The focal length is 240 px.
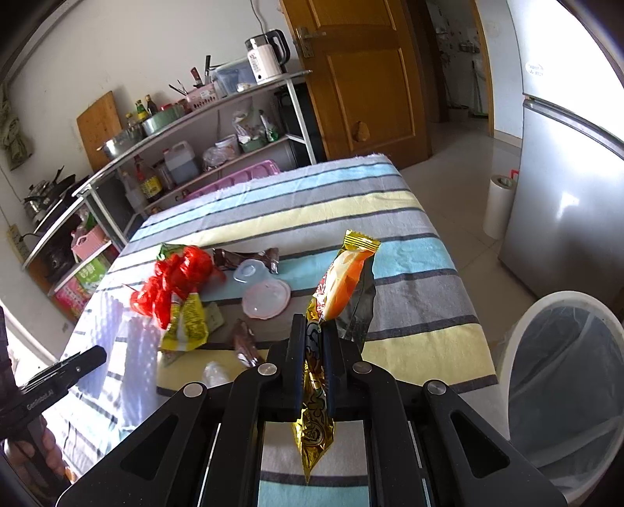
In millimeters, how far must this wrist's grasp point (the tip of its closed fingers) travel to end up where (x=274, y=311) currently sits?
84

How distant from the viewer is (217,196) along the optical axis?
1.497 feet

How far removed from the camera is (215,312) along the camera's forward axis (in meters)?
0.223

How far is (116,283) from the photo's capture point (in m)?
0.334

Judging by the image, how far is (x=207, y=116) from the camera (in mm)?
1104

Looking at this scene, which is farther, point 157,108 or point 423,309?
point 157,108

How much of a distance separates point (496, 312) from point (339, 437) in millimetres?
758

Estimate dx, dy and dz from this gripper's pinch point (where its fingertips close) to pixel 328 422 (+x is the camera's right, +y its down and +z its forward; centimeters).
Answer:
(0.7, 3.3, -4.1)

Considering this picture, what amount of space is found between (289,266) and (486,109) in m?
3.722

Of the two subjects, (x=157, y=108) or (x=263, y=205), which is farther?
(x=157, y=108)

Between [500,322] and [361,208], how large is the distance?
2.162ft

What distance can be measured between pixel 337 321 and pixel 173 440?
8.8cm

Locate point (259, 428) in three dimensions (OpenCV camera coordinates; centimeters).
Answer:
(-1.6, 5.2, 6.1)

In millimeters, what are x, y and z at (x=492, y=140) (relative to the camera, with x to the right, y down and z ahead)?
(1758, -1180, 1596)

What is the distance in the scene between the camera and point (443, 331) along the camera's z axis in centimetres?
15.1

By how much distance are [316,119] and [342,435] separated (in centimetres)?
128.7

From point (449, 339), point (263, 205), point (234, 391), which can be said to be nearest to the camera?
point (234, 391)

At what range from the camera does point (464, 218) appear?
3.119 ft

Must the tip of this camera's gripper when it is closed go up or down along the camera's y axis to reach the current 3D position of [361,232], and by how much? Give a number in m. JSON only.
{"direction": "up", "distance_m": 0.069}

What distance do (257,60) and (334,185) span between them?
0.835m

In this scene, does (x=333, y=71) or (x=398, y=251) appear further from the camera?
(x=333, y=71)

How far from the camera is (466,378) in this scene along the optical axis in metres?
0.120

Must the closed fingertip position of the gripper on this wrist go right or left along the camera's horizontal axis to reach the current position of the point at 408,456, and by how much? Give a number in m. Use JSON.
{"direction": "right", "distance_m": 0.023}

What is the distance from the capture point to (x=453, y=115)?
7.014 ft

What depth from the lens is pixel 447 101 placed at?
2107mm

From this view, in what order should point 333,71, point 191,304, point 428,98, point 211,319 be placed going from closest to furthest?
point 191,304
point 211,319
point 333,71
point 428,98

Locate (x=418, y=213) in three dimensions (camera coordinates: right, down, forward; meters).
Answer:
(0.124, -0.056, 0.254)
